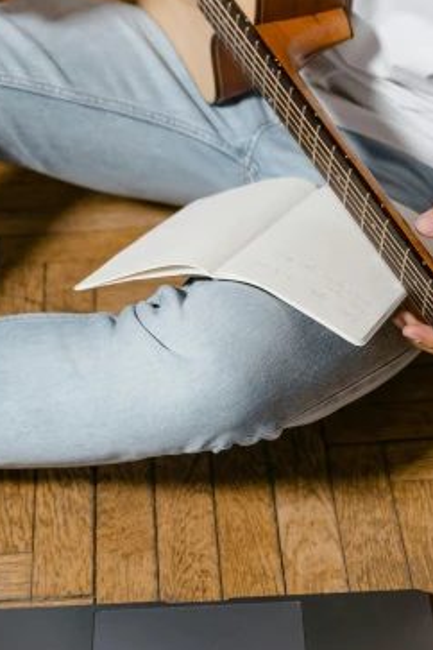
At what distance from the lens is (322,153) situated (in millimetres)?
1094

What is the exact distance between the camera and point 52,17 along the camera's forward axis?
4.41ft

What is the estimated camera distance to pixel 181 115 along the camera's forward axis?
1344 mm

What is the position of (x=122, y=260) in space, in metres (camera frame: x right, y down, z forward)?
(-0.08, -0.05, 1.15)

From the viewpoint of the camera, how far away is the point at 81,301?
4.77 ft

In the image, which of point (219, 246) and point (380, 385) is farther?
point (380, 385)

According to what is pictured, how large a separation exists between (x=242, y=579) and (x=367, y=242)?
32cm

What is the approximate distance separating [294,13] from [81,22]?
27 centimetres

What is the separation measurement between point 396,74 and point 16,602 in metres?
0.58

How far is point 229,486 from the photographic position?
1.29 metres

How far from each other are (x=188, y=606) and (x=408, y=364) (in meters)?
0.35

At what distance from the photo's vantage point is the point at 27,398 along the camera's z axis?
116 cm

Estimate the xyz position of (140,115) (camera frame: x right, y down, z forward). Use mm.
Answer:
(-76, -209, 1340)

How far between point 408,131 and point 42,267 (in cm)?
46

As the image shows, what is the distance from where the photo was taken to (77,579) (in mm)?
1218

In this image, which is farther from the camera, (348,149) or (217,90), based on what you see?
(217,90)

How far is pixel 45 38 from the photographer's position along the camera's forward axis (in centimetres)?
132

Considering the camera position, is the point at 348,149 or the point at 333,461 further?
the point at 333,461

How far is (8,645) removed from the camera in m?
1.16

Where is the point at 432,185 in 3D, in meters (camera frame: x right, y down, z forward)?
(0.20, -0.13, 1.22)

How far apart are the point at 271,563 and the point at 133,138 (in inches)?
17.2
